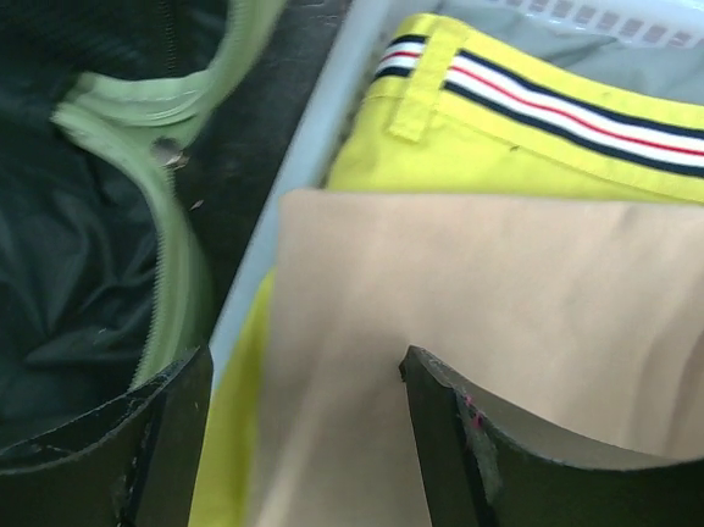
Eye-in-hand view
If someone accidentally deleted half the image and the part of the beige cloth at pixel (476, 292) vanished, which half went, left or right?
Right.

Assuming x increases rightward, does the yellow garment at pixel (513, 134) have a smaller x-coordinate than the image's centre pixel?
No.

